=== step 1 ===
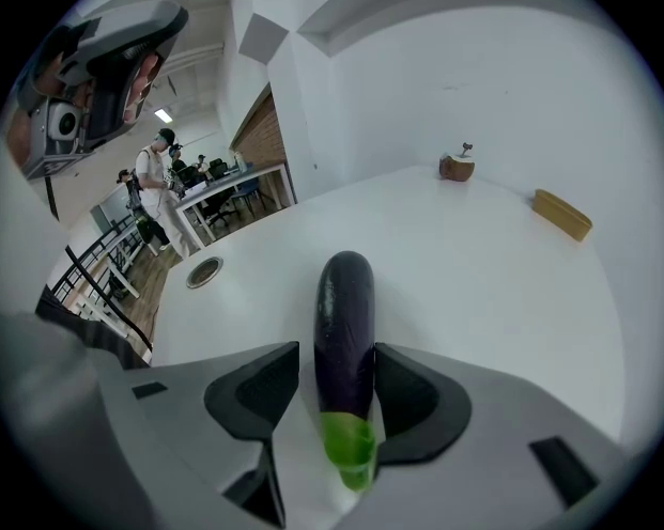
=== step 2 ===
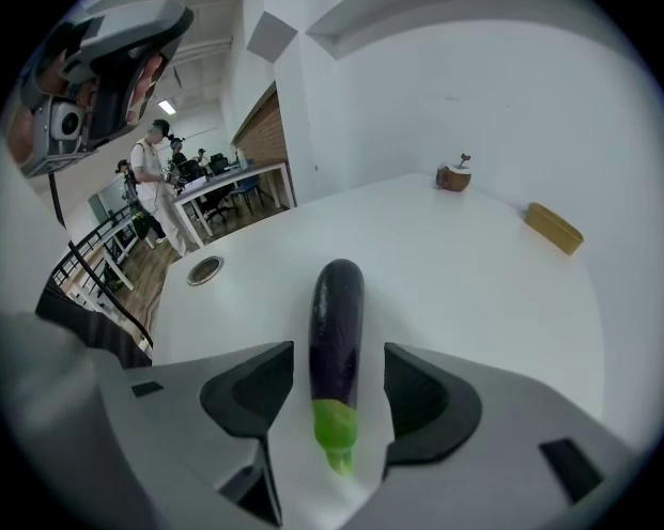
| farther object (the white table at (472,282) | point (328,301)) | white table at (472,282) |
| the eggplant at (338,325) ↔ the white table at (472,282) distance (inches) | 6.8 |
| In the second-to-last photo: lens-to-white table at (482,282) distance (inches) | 5.1 |
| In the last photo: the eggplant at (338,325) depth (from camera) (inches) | 4.0 |
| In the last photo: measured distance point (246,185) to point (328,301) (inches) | 116.4 |
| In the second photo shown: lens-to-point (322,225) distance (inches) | 11.1 |
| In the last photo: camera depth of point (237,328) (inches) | 5.8 |
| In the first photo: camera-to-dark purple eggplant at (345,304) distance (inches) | 4.2 |
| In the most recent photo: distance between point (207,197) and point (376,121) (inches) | 114.2 |
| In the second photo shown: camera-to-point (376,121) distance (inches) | 22.3 |
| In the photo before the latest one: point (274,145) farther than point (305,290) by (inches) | 59.6 |
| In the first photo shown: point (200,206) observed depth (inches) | 86.2 |
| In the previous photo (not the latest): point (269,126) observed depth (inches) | 59.3 |
